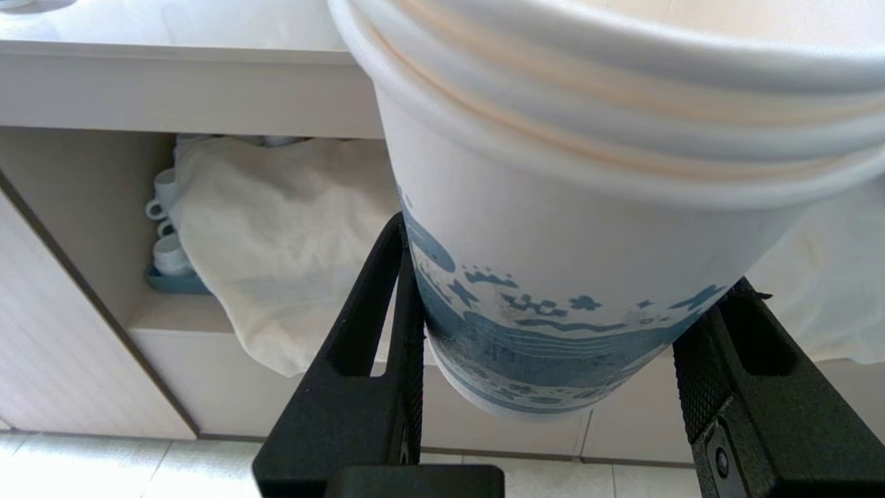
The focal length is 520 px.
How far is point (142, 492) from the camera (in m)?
1.053
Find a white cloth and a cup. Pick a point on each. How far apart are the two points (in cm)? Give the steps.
White cloth: pixel (285, 208), depth ≈ 83.0 cm
Cup: pixel (165, 183), depth ≈ 88.2 cm
Offset across the image ≈ 23.4 cm
Depth offset = 88.2 - 83.0 = 5.2 cm
Total distance = √(offset across the image² + depth offset²) = √(23.4² + 5.2²) = 24.0 cm
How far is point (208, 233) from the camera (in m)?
0.840
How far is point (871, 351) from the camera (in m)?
0.834
